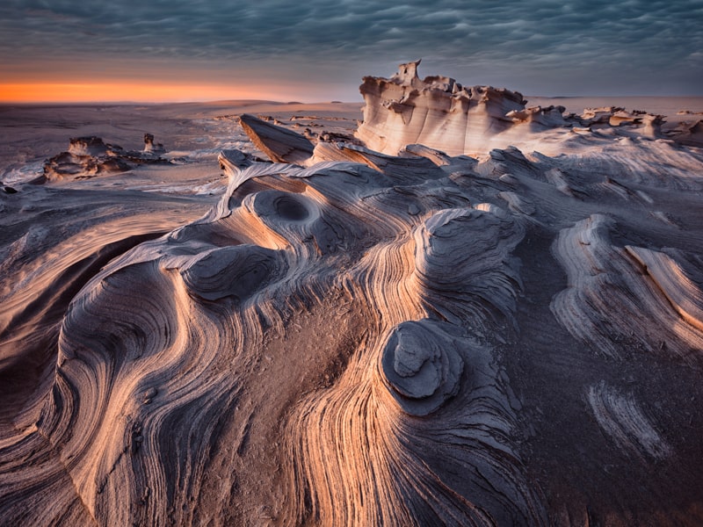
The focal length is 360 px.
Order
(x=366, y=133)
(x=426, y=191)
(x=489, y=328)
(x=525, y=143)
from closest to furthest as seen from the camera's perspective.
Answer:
1. (x=489, y=328)
2. (x=426, y=191)
3. (x=525, y=143)
4. (x=366, y=133)

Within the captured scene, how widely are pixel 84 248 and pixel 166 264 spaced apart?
2725 millimetres

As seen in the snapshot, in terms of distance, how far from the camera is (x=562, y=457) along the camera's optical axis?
6.96 feet

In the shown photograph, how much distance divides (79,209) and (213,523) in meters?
6.87

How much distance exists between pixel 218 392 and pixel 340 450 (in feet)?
3.88

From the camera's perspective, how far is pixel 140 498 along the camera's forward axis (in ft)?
7.98

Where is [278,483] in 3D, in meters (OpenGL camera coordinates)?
(-0.49, -1.47, -2.37)

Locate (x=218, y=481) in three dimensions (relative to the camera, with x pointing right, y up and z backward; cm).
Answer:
(-91, -150, -242)

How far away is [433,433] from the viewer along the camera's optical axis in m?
2.15

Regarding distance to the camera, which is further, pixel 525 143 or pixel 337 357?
pixel 525 143

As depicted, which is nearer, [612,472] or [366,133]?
[612,472]

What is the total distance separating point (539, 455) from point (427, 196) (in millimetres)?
3251

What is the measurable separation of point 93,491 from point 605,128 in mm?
16537

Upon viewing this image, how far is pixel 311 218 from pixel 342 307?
1.62 meters

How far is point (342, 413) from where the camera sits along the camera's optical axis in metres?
2.49

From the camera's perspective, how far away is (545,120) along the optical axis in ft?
44.2

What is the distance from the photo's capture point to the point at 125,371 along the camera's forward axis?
3400 millimetres

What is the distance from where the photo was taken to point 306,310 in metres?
3.42

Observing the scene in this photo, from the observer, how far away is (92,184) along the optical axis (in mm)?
11983

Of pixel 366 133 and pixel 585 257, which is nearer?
pixel 585 257

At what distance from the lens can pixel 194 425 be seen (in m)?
2.74

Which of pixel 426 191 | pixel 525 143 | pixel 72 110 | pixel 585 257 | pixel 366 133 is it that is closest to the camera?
pixel 585 257

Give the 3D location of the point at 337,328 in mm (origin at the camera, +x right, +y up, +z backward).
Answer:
(-125, -583, -3207)
